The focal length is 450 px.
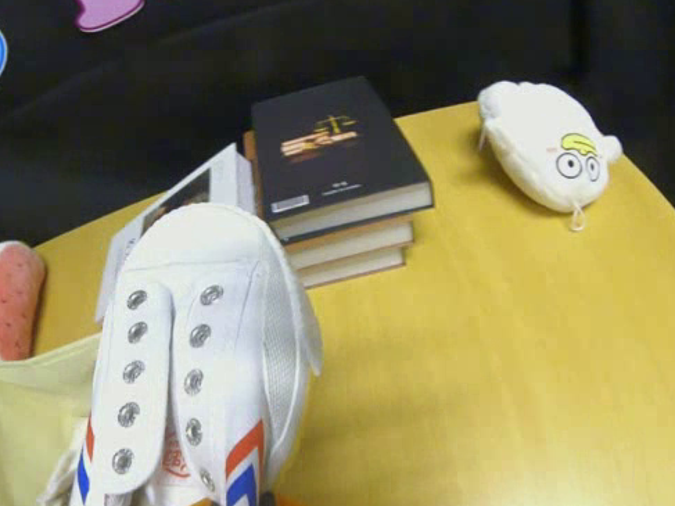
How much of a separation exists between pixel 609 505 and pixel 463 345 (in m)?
0.230

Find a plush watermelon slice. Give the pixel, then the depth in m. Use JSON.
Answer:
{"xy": [0, 301], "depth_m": 0.532}

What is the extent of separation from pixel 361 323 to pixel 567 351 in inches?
8.50

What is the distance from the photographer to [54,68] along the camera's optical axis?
0.580 metres

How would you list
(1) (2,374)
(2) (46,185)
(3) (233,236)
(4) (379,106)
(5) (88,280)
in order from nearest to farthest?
(3) (233,236) → (1) (2,374) → (4) (379,106) → (5) (88,280) → (2) (46,185)

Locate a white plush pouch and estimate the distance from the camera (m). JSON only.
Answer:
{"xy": [549, 146], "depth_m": 0.457}

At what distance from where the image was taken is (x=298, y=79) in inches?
28.79

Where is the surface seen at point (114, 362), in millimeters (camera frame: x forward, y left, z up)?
(137, 75, -42)

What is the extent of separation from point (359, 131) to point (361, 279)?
0.194m

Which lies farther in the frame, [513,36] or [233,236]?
[513,36]

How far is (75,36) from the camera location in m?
0.554

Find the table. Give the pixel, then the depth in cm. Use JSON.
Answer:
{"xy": [541, 402], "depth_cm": 36.6}

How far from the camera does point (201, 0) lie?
0.581m

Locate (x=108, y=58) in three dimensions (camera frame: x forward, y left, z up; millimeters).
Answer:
(604, 338, 377)

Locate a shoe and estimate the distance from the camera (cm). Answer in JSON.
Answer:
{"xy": [197, 361], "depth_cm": 13.7}

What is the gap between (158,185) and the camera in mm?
811

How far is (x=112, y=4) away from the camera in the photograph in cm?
53.8

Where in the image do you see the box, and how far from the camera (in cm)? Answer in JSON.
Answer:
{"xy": [0, 472], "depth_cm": 32.0}

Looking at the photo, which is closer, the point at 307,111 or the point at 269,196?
the point at 269,196

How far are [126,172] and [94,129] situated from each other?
11.8 centimetres

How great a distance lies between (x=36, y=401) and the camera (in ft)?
1.303

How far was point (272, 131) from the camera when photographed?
55.7 centimetres
